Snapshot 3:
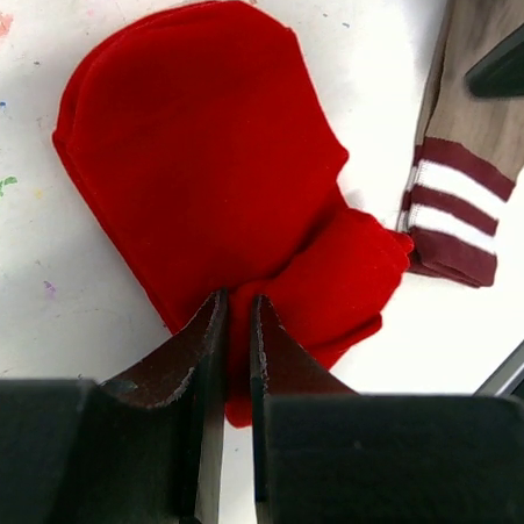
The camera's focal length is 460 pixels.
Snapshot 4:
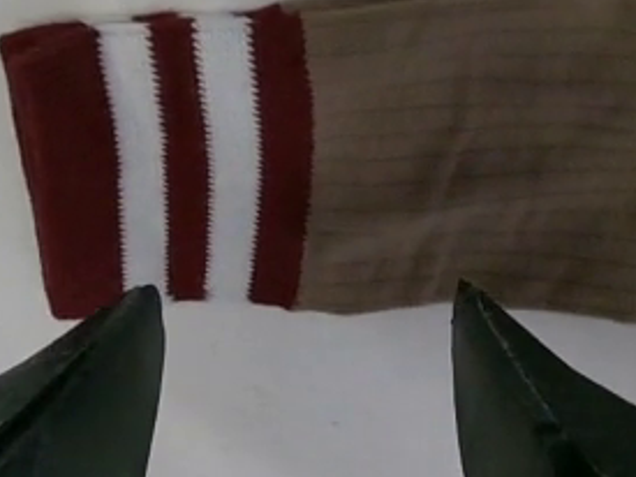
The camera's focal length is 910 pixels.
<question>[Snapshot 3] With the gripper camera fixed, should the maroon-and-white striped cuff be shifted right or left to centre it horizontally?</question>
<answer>left</answer>
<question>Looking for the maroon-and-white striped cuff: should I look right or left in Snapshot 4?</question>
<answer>left</answer>
